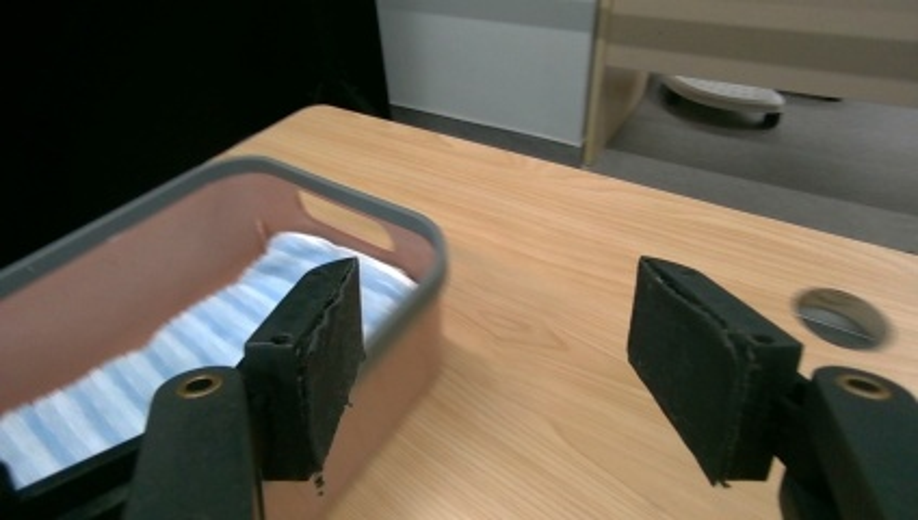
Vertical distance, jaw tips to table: 15.4 cm
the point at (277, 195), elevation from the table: 6.5 cm
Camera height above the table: 23.5 cm
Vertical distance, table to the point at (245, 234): 3.5 cm
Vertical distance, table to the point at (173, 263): 4.4 cm
